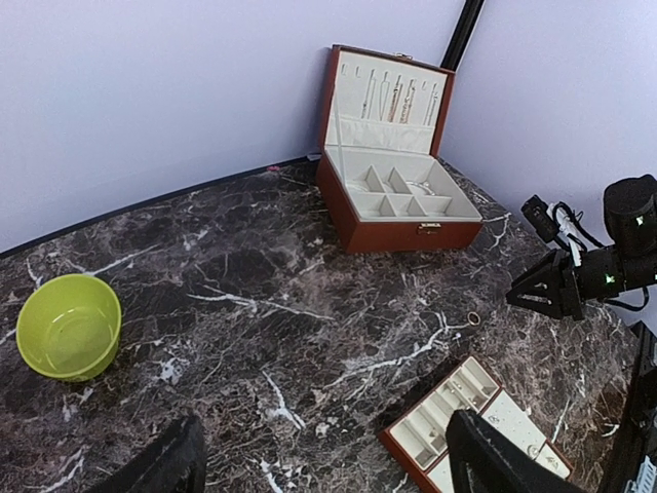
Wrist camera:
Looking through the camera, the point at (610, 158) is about 532mm away.
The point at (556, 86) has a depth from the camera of 570mm.
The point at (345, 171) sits 589mm from the camera.
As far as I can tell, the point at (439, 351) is 404mm from the camera.
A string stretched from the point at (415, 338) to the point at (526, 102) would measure 593mm.
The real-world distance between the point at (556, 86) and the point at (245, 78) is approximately 621mm.
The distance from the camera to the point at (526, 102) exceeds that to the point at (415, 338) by 228mm.
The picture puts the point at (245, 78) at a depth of 458mm.
